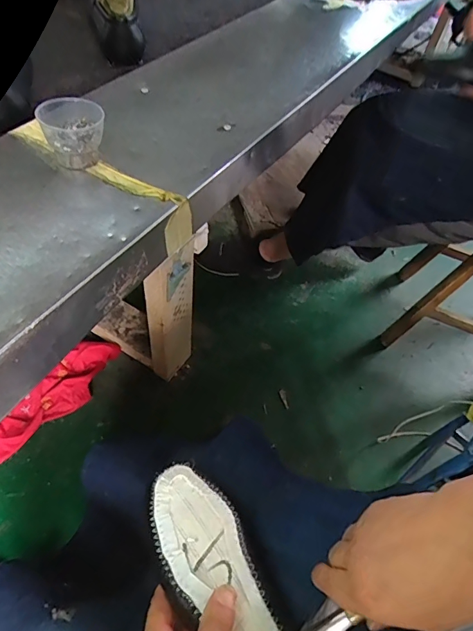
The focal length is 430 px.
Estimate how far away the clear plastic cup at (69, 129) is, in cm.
45.1
